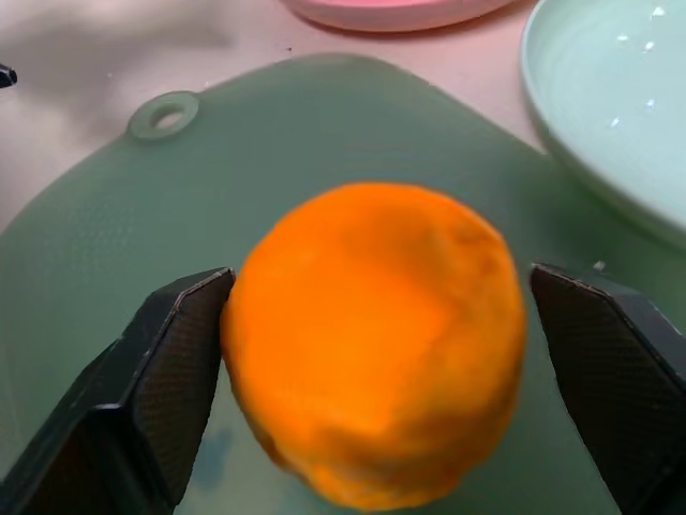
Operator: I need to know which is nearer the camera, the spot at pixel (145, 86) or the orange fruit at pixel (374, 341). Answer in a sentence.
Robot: The spot at pixel (145, 86) and the orange fruit at pixel (374, 341) differ in depth, and the closer of them is the orange fruit at pixel (374, 341).
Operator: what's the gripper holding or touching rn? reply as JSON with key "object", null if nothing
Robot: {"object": "round orange object"}
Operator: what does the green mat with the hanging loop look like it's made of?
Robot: It looks like flexible plastic or silicone.
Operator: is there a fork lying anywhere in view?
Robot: No, there's no fork in view.
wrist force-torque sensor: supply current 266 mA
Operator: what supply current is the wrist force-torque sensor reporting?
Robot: It's reporting 266 mA.
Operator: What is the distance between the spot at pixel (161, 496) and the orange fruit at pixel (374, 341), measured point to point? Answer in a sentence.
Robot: A string stretched from the spot at pixel (161, 496) to the orange fruit at pixel (374, 341) would measure 40 millimeters.
